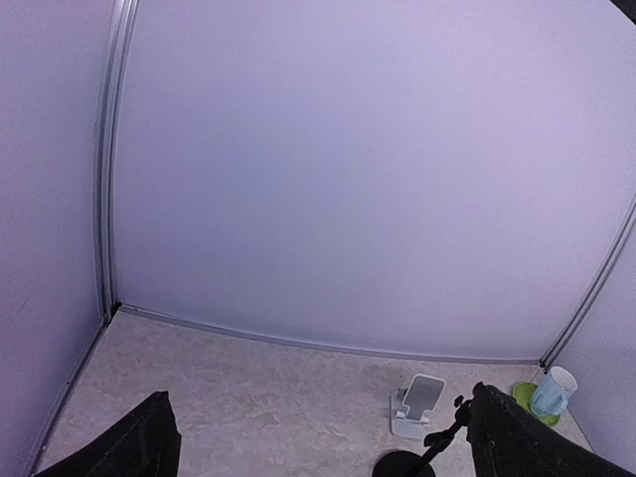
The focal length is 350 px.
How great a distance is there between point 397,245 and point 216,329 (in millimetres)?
413

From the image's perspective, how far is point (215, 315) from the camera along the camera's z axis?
708 mm

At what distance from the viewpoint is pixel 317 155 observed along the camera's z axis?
1.896 feet

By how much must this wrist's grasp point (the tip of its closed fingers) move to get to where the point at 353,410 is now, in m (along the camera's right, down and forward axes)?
(0.062, 0.266, 0.499)

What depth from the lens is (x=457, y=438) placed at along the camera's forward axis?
1.876ft

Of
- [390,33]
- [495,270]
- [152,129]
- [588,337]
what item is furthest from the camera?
[588,337]

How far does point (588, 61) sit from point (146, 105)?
86.0cm

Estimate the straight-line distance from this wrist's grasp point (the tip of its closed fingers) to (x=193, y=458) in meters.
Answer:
0.470

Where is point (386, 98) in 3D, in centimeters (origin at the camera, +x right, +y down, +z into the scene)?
(11.0, -23.1, 54.1)

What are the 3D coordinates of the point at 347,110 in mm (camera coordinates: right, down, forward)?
(46, -209, 547)

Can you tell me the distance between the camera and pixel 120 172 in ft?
1.833

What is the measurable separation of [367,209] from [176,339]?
17.43 inches

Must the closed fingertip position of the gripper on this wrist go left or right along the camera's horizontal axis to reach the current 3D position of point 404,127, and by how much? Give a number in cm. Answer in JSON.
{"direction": "right", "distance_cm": 14.5}

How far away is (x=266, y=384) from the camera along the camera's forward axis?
602 millimetres

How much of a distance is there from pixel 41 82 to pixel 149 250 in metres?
0.390

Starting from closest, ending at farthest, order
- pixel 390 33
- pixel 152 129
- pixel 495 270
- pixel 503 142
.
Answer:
pixel 390 33 → pixel 152 129 → pixel 503 142 → pixel 495 270

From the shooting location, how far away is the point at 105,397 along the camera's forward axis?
18.12 inches

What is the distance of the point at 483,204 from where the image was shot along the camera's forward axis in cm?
63.9

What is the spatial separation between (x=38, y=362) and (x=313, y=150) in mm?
566

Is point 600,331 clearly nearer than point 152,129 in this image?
No

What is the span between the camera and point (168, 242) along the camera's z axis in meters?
0.628

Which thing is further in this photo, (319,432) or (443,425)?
(443,425)

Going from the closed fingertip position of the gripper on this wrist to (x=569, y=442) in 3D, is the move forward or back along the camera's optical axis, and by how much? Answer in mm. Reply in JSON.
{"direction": "back", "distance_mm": 39}

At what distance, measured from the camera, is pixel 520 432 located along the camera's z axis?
6.5cm

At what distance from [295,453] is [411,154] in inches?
21.13

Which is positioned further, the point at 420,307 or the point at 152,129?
the point at 420,307

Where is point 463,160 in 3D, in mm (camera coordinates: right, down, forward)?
(265, -144, 598)
